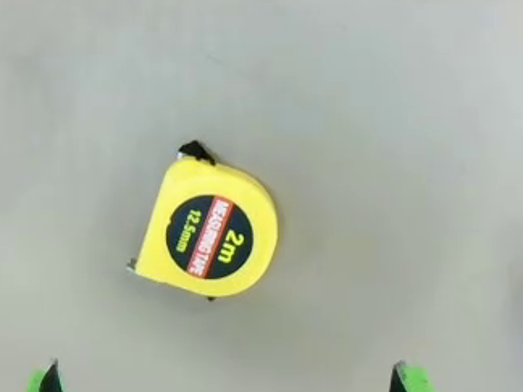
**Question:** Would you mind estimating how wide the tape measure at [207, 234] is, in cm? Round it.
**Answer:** 6 centimetres

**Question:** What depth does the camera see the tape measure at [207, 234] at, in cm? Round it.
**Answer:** 26 centimetres

